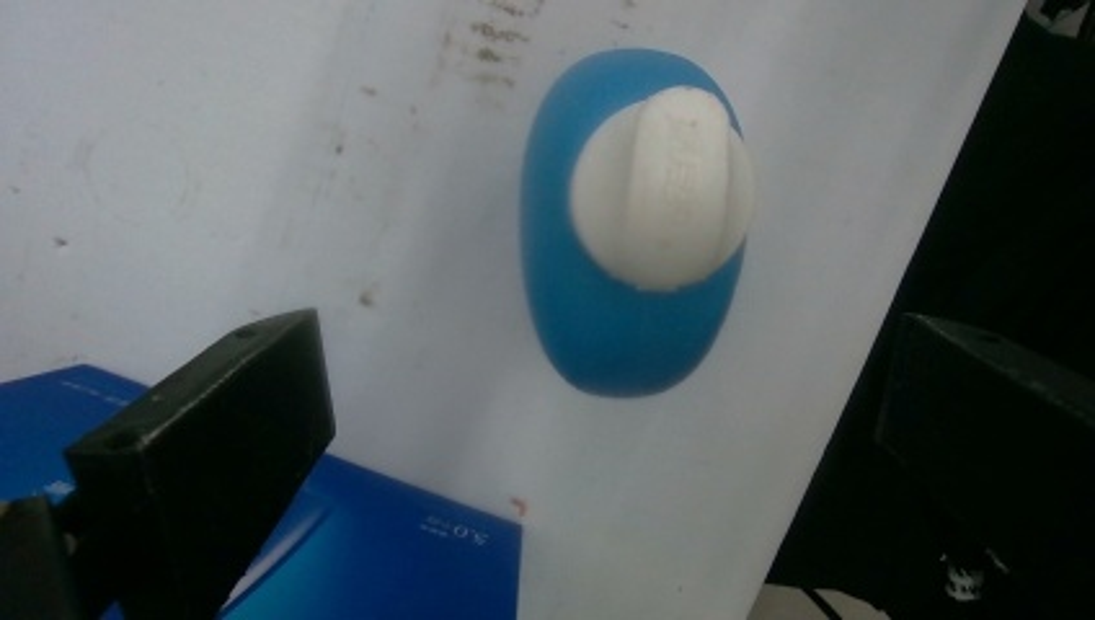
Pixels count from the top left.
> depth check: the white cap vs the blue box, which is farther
the blue box
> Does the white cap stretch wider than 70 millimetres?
no
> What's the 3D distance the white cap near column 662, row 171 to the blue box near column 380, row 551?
around 210 millimetres
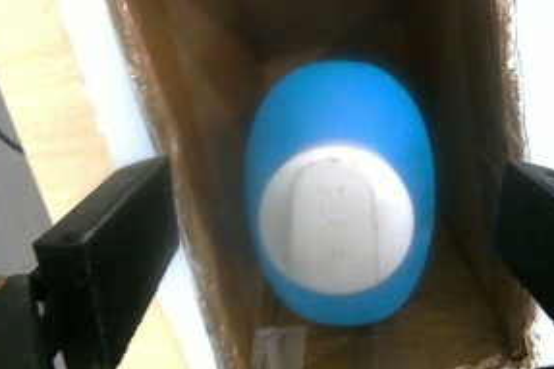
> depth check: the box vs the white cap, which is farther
the box
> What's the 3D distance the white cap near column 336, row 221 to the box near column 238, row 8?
around 181 millimetres
